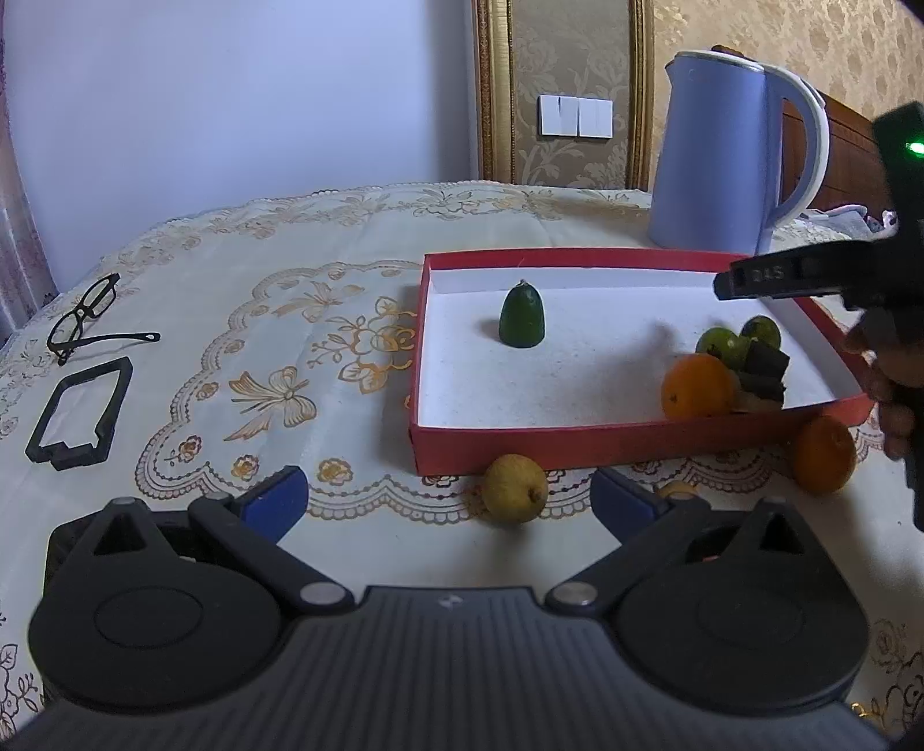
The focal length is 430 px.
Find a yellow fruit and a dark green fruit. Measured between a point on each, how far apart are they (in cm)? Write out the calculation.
Yellow fruit: at (514, 489), depth ~ 16.8 cm
Dark green fruit: at (521, 327), depth ~ 27.1 cm
Offset across the image ~ 7.7 cm
Depth offset = 27.1 - 16.8 = 10.3 cm
Distance = sqrt(offset across the image**2 + depth offset**2) = sqrt(7.7**2 + 10.3**2) = 12.9 cm
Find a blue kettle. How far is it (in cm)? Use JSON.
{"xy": [716, 181], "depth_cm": 33.6}
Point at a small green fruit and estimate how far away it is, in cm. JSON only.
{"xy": [720, 342], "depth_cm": 22.7}
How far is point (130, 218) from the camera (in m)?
0.812
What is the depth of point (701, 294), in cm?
32.6
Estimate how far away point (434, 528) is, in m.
0.180
